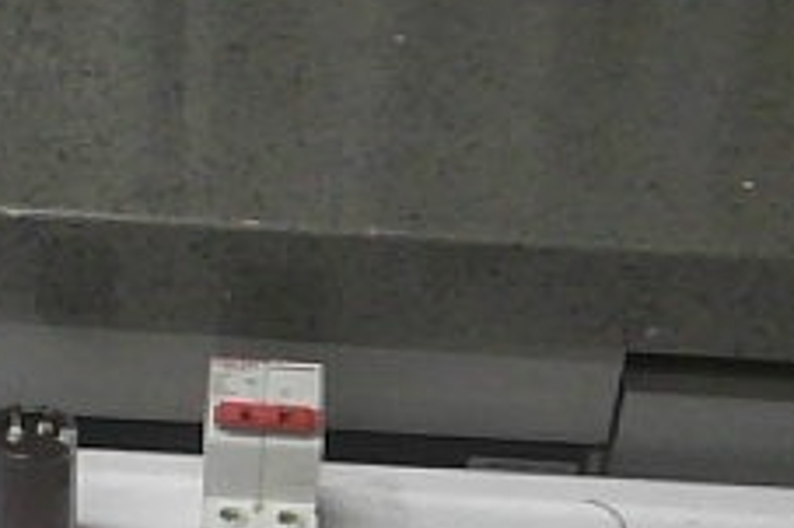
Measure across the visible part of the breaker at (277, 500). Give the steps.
Physical size ≈ 3.4 cm
Opposite edges: (205, 498), (317, 502)
Size in pixels = √((317 − 205)² + (502 − 498)²) = 112 px
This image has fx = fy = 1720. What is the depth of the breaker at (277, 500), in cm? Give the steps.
Distance from the camera = focal length × physical size ÷ size in pixels = 1720 × 3.4 ÷ 112 = 52.2 cm
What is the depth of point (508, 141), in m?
0.617
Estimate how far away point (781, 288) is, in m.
0.556
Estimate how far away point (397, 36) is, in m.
0.695
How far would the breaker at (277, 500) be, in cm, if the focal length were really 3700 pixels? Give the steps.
Distance from the camera = focal length × physical size ÷ size in pixels = 3700 × 3.4 ÷ 112 = 112.3 cm
